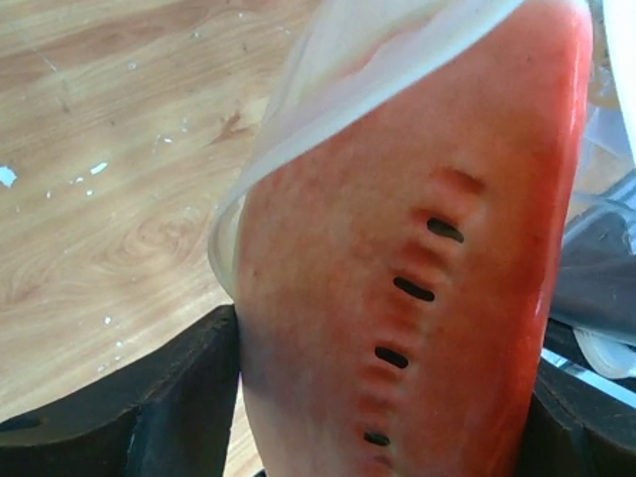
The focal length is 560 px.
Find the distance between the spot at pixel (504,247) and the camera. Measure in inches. ~3.2 in
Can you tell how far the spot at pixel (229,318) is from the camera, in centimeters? ~13.6 cm
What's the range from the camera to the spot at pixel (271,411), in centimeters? ~12.1 cm
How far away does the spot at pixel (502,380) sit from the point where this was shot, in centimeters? ~9.0 cm
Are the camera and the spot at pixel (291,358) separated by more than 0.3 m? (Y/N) N
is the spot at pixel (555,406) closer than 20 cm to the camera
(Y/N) Y
